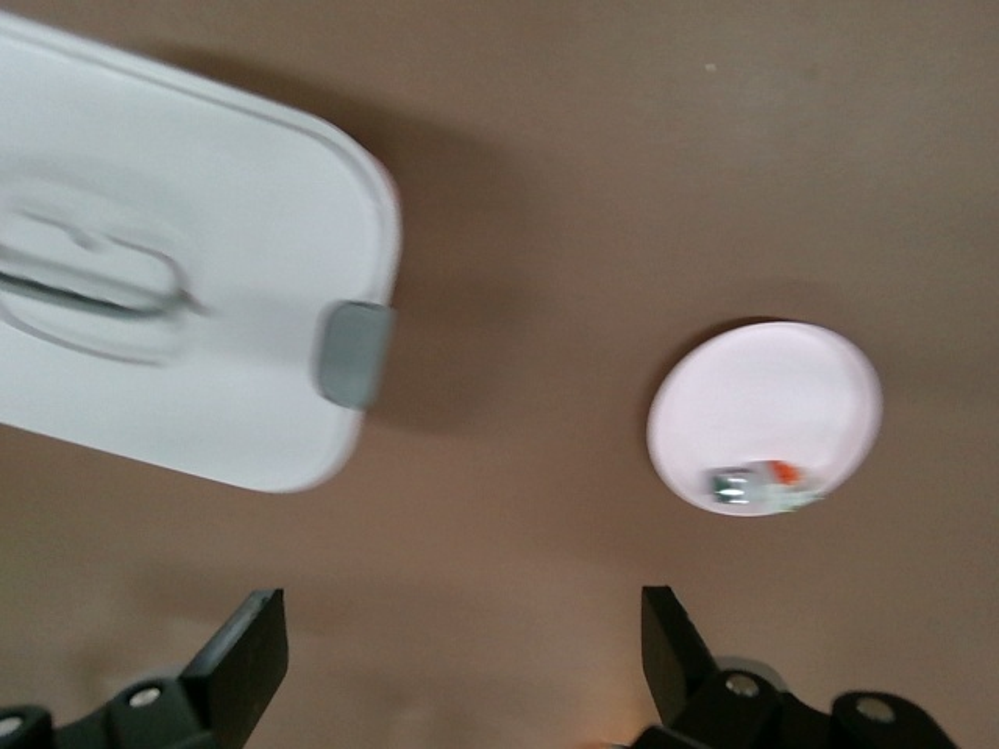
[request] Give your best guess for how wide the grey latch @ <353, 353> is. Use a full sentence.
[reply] To fit around the grey latch @ <353, 353>, the fingers should spread 3.8 cm.
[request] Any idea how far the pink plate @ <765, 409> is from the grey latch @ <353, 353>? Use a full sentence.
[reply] In the real scene, the pink plate @ <765, 409> and the grey latch @ <353, 353> are separated by 35.7 cm, point to point.
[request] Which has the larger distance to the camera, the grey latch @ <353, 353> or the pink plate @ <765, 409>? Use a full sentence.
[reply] Of the grey latch @ <353, 353> and the pink plate @ <765, 409>, the one farther from the camera is the pink plate.
